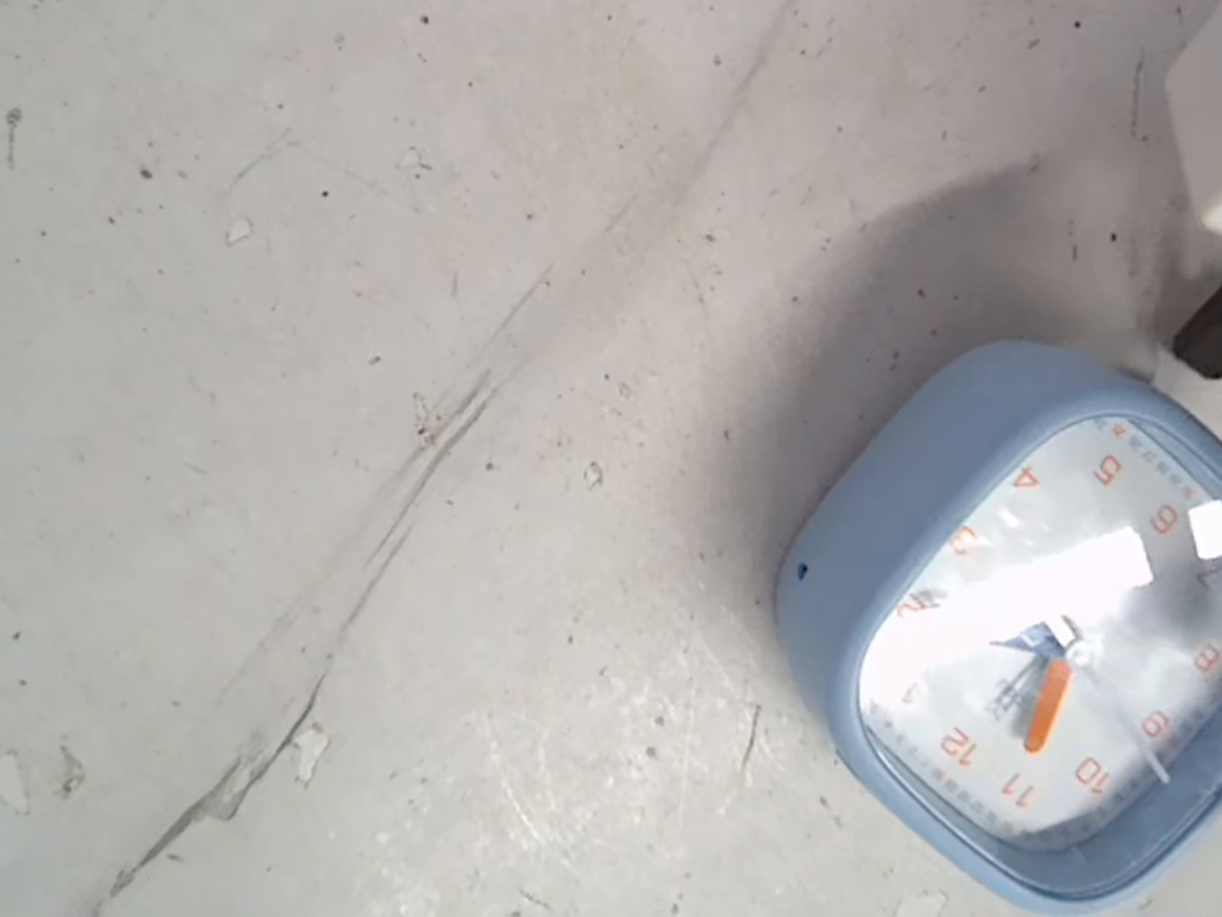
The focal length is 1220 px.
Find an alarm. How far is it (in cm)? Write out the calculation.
Location: (1049, 573)
Opposite edges: (879, 796), (1218, 441)
Size in pixels = sqrt((1218 - 879)^2 + (796 - 441)^2) = 491 px
True size: about 9.1 cm
Depth = focal length * true size / size in pixels = 1220 * 9.1 / 491 = 22.6 cm
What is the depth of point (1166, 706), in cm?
24.8
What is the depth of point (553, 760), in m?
0.254
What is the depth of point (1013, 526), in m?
0.235
